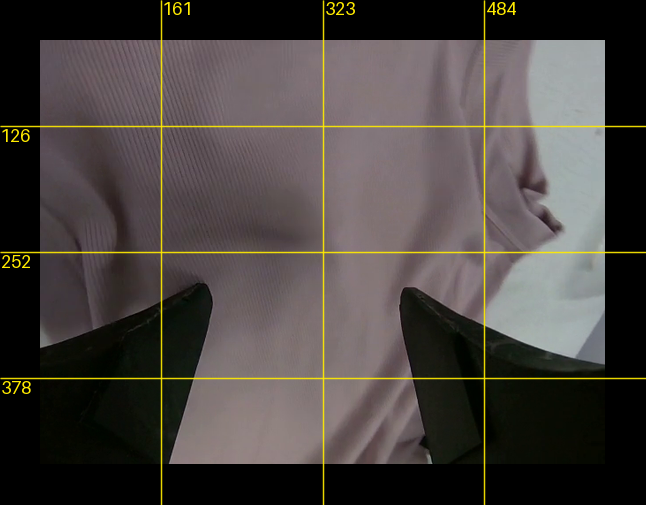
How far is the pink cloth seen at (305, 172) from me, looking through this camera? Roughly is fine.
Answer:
Around 6 inches
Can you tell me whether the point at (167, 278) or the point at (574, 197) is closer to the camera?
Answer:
The point at (167, 278)
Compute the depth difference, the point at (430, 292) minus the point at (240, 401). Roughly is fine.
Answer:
Around 2 inches
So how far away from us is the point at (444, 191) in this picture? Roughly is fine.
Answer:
Around 9 inches
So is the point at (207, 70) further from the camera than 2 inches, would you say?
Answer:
Yep
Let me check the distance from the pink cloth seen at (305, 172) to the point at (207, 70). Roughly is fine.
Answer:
Around 2 inches
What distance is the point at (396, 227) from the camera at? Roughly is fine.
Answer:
Around 9 inches
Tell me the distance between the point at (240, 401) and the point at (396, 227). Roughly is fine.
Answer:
Around 6 inches
